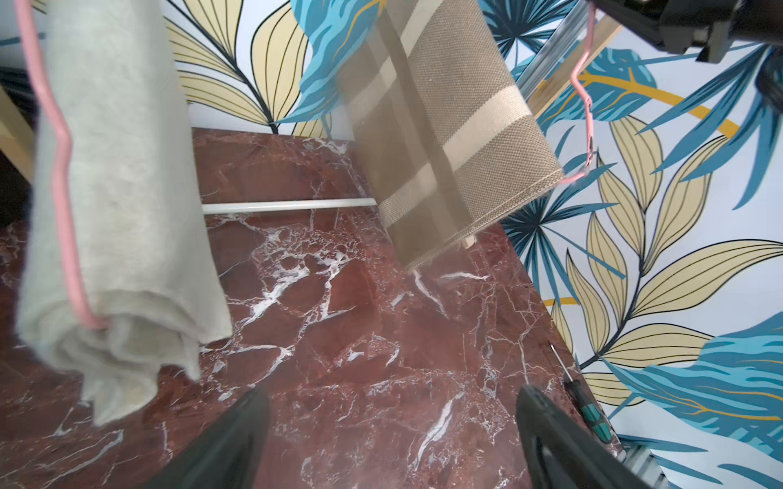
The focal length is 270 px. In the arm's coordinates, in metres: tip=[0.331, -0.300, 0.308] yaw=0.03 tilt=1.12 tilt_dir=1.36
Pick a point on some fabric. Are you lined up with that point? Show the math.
Fabric: at (112, 78)
Spot straight below the gripper: (275, 429)
Gap right in the image ~ -0.158 m
Gap up in the image ~ 0.155 m
Image right, in the arm's axes = (cos(yaw), sin(yaw)) = (cos(0.03), sin(0.03)) = (1.000, 0.030)
Image up, in the arm's axes = (-sin(yaw), cos(yaw)) = (-0.030, 1.000)
Move = gap right * image right + gap up * image up = -0.158 * (1.000, 0.030) + 0.155 * (-0.030, 1.000) = (-0.163, 0.150) m
Goal = tip + move = (0.331, -0.300) + (-0.163, 0.150) = (0.168, -0.150) m
Distance to move = sqrt((-0.163)**2 + 0.150**2) = 0.222 m
Lined up (within 0.02 m)? 0.222 >= 0.02, so no
